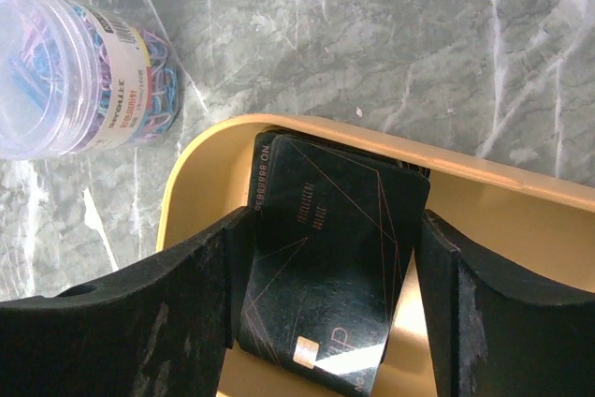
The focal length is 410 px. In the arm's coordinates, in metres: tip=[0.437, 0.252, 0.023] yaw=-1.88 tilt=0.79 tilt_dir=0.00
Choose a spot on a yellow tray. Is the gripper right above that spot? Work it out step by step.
Yellow tray: at (545, 210)
Going straight down, the gripper lands at: (334, 221)
Error right in the image ≈ 0.073 m
Error up in the image ≈ 0.005 m
Image right, in the arm's axes = (cos(yaw), sin(yaw)) = (cos(-1.88), sin(-1.88)) = (-0.304, -0.953)
Image up, in the arm's axes = (-sin(yaw), cos(yaw)) = (0.953, -0.304)
Move = error right · image right + error up · image up = 0.073 · (-0.304, -0.953) + 0.005 · (0.953, -0.304) = (-0.017, -0.071) m
Target = tip + move = (0.437, 0.252) + (-0.017, -0.071) = (0.420, 0.181) m
Distance to move = √((-0.017)² + (-0.071)²) = 0.073 m
Lined up (within 0.02 m)? 0.073 ≥ 0.02, so no
